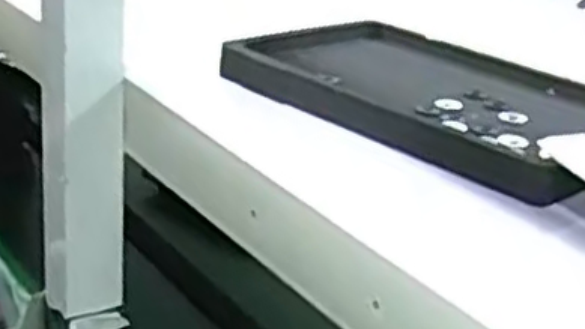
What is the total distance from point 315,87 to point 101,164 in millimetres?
149

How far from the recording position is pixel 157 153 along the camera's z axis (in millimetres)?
595

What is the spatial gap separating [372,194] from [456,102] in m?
0.832

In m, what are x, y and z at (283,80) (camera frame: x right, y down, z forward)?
(-0.006, -0.052, 0.587)

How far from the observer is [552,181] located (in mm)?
471

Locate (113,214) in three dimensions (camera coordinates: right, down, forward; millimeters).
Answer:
(-119, 33, 636)

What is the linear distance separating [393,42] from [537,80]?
0.384 ft

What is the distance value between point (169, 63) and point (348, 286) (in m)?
1.157

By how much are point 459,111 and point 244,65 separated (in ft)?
0.470

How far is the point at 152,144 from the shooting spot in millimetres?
599

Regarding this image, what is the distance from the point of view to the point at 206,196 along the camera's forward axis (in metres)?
0.525

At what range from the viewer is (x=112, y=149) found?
610mm

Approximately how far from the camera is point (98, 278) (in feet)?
2.116

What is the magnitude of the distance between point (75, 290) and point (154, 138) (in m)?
0.128

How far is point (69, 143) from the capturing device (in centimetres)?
61.1

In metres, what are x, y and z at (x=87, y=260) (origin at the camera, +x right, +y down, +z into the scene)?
(-0.137, 0.064, 0.642)

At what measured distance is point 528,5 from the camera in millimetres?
1074

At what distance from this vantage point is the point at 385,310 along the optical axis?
41.2 cm
